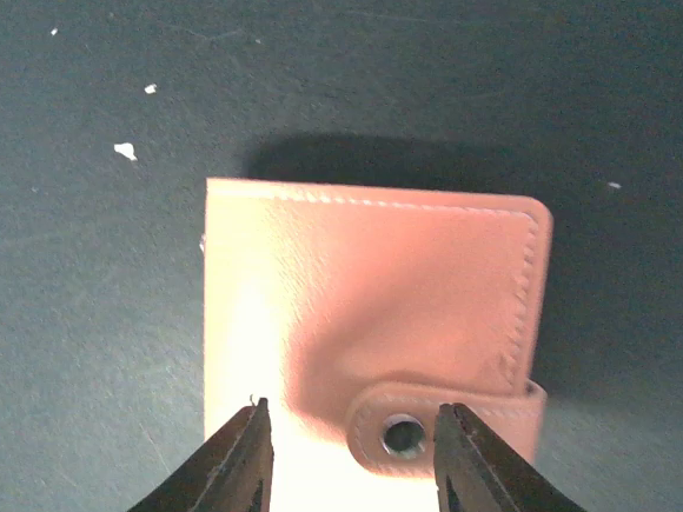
### Please report the distance between the lens and pixel (x=153, y=479). Report lengths in cm. Round it. Return JSON.
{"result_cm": 14}

### Determine whether pixel (x=110, y=290) is positioned at a distance of less than 20 centimetres from the camera. Return JSON.
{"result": true}

### From where the camera stands, is pixel (x=323, y=46) or pixel (x=84, y=377) closer? Return JSON.
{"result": "pixel (x=323, y=46)"}

### Which of the two, pixel (x=470, y=157) or pixel (x=2, y=101), is further from the camera? Return JSON.
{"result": "pixel (x=2, y=101)"}

### Please report the distance between the lens and pixel (x=463, y=93). Report lengths in cm. Round it. Return JSON.
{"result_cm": 11}

### Based on this photo, what's the distance between pixel (x=110, y=290) and pixel (x=463, y=93) (cm)? Round it. Return JSON.
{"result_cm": 11}

